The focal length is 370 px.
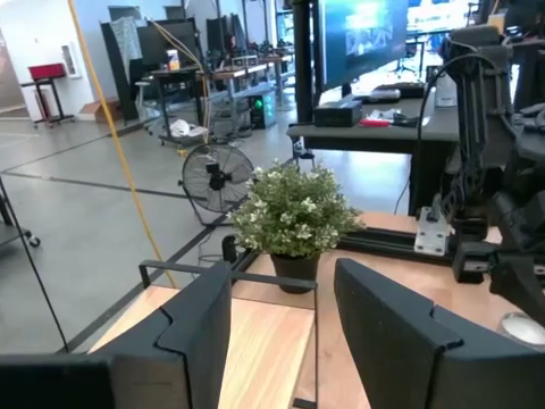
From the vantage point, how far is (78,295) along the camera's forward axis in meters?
2.113

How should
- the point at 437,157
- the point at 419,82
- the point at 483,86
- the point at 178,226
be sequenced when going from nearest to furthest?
the point at 483,86 → the point at 437,157 → the point at 419,82 → the point at 178,226

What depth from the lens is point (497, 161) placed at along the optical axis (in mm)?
522

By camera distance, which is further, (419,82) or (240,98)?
(240,98)

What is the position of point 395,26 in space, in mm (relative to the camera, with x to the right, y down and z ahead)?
(442, -642, 1363)

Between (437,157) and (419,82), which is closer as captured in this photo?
(437,157)

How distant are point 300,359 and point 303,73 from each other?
35.55 inches

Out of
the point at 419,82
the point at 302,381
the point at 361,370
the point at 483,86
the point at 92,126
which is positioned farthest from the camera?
the point at 92,126

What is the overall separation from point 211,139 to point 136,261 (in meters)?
2.876

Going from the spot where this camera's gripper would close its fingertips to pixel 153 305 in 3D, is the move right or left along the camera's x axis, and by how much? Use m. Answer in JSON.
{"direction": "left", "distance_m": 0.132}

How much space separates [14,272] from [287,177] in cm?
262.5

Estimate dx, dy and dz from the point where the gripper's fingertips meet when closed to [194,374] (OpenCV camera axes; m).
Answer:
(-0.016, 0.009, -0.047)

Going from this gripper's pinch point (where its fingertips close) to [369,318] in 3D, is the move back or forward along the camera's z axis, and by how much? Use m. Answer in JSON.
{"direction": "back", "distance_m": 0.026}

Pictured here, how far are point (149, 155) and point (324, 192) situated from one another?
451.2cm

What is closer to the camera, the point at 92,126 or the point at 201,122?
the point at 201,122

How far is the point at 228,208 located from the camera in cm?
283.9

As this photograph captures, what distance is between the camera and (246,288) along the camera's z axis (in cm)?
64.8

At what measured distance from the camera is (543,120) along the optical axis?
0.483 meters

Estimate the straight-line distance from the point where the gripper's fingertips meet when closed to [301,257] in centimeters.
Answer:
47.9

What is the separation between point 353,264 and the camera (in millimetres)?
101

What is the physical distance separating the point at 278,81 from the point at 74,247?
419.7cm

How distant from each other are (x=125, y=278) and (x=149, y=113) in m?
3.991

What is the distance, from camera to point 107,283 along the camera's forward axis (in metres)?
2.221

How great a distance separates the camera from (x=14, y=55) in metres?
5.472

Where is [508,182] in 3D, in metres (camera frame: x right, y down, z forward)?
(0.289, -0.027, 0.473)

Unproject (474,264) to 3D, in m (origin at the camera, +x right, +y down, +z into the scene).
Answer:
(0.231, 0.069, 0.439)

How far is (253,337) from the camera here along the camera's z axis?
13.41 inches
